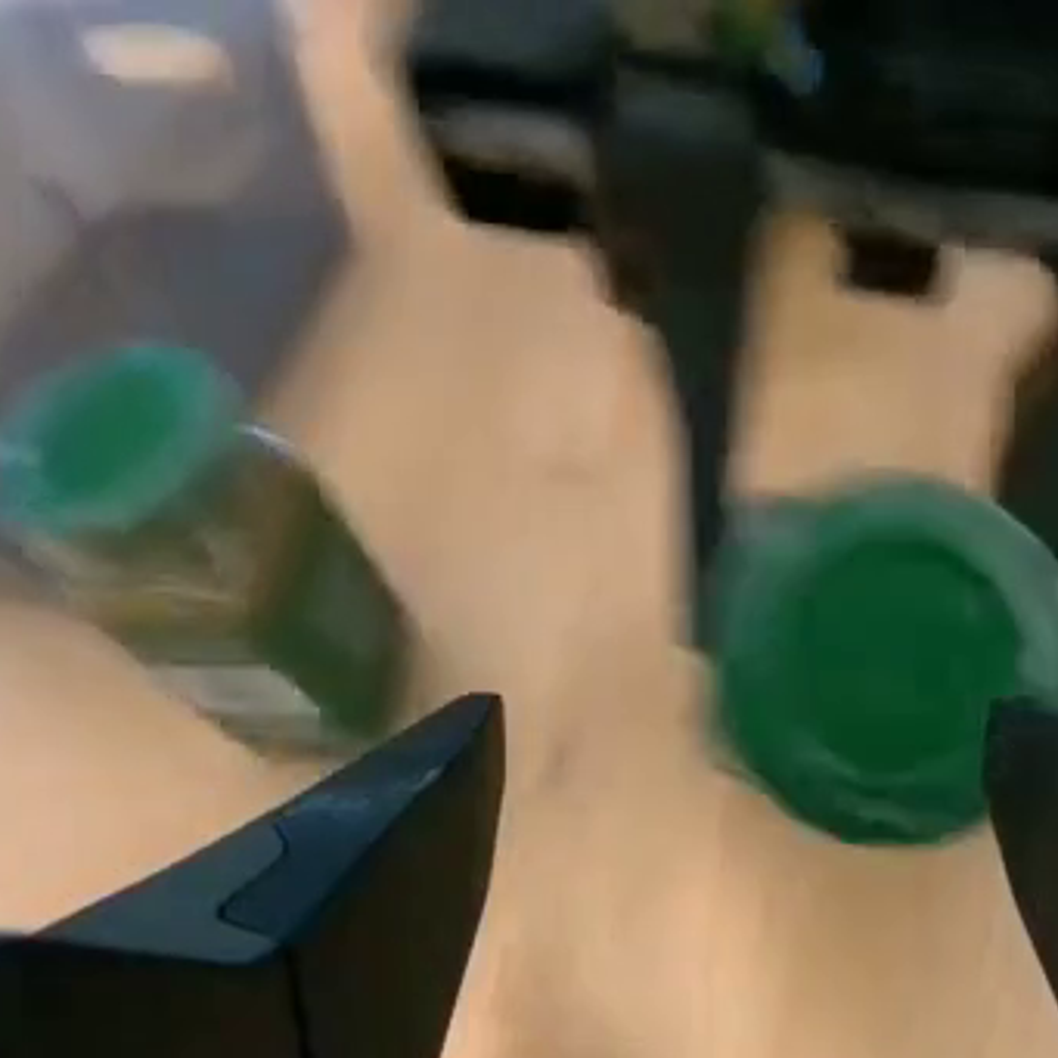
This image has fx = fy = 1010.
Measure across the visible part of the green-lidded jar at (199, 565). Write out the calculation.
Real size ≈ 4.9 cm
Opposite edges: (120, 637), (307, 469)
Size in pixels = √((307 - 120)² + (637 - 469)²) = 251 px
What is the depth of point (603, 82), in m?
0.158
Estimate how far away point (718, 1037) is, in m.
0.213
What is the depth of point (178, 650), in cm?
20.5
